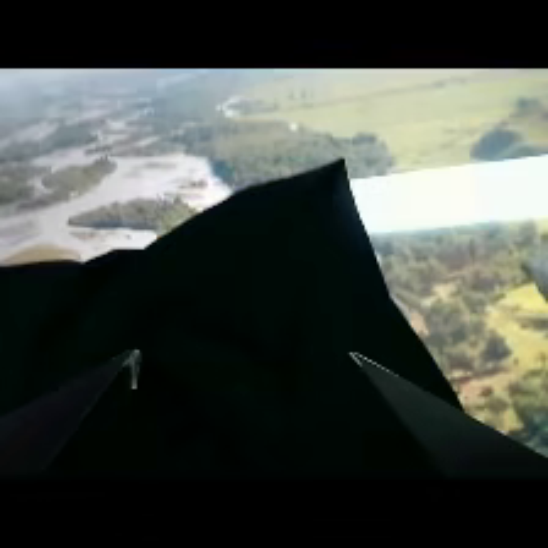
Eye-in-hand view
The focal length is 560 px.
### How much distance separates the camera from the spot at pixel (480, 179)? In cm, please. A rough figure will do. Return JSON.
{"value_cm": 43}

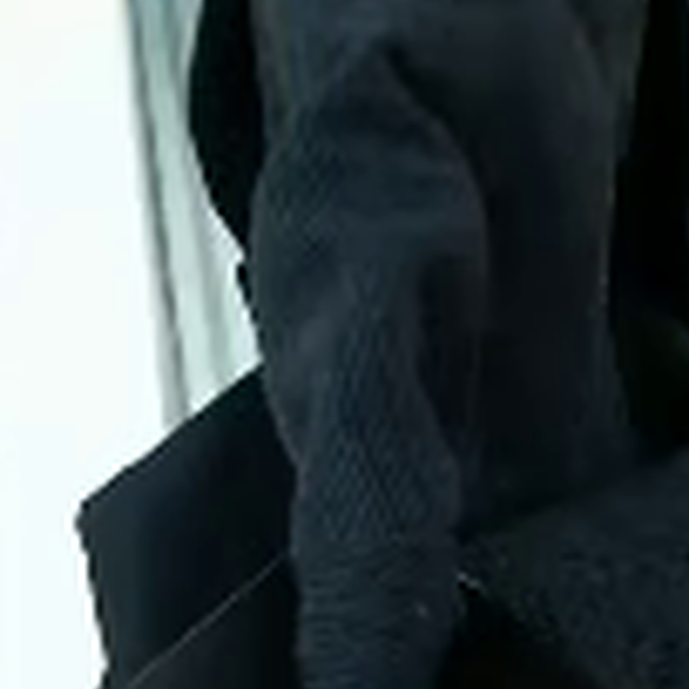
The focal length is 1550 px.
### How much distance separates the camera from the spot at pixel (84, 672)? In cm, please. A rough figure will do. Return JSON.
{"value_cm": 52}

